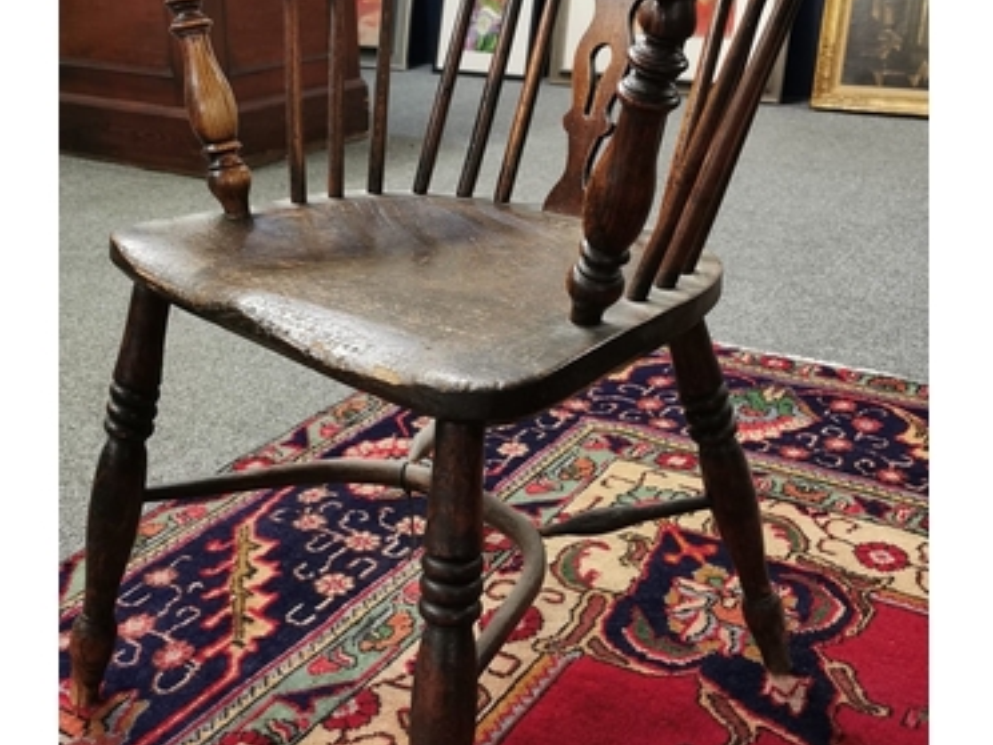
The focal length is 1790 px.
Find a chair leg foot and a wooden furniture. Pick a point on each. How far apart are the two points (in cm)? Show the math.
Chair leg foot: pixel (118, 495), depth ≈ 152.3 cm
Wooden furniture: pixel (468, 238), depth ≈ 152.6 cm
Offset in the image plane ≈ 36.9 cm
Depth offset = 152.6 - 152.3 = 0.3 cm
Straight-line distance = √(offset in the image plane² + depth offset²) = √(36.9² + 0.3²) = 36.9 cm
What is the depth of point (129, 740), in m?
1.545
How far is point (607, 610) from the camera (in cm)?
170.8
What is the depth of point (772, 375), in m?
2.167
